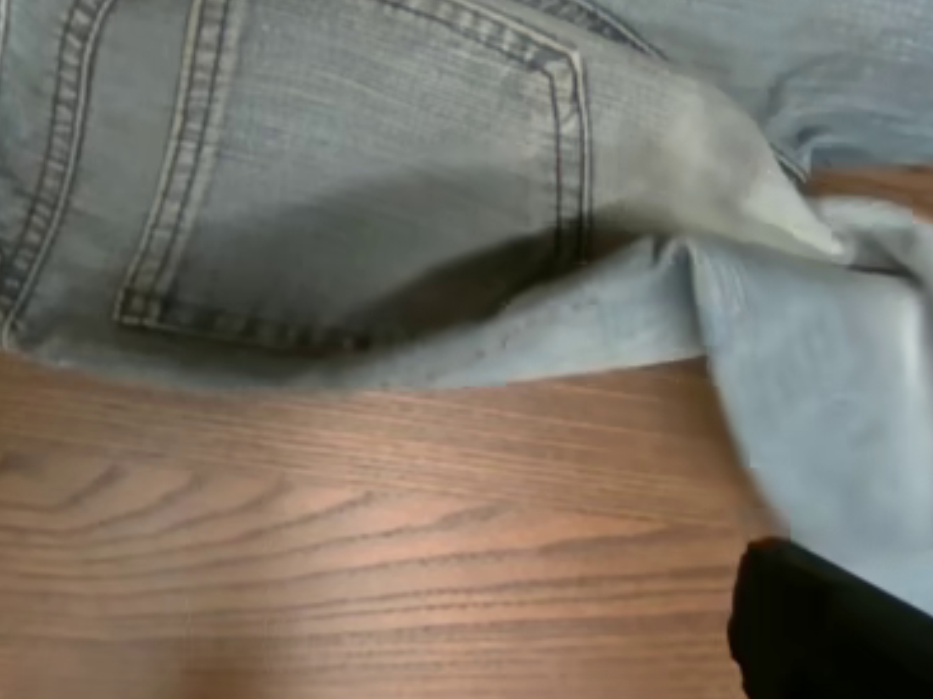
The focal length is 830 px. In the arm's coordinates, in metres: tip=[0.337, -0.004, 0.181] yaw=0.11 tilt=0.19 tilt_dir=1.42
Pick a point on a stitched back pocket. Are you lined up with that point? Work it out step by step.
Stitched back pocket: pixel (344, 151)
Spot straight below the gripper: (316, 224)
Gap right in the image: about 0.010 m
Gap up in the image: about 0.025 m
Image right, in the arm's axes = (cos(yaw), sin(yaw)) = (cos(0.11), sin(0.11)) = (0.994, 0.110)
Image up, in the arm's axes = (-sin(yaw), cos(yaw)) = (-0.110, 0.994)
Move = gap right * image right + gap up * image up = 0.010 * (0.994, 0.110) + 0.025 * (-0.110, 0.994) = (0.007, 0.026) m
New position = tip + move = (0.337, -0.004) + (0.007, 0.026) = (0.344, 0.022) m
Length of the move = sqrt(0.007^2 + 0.026^2) = 0.027 m
Lined up (within 0.02 m)? 0.027 >= 0.02, so no
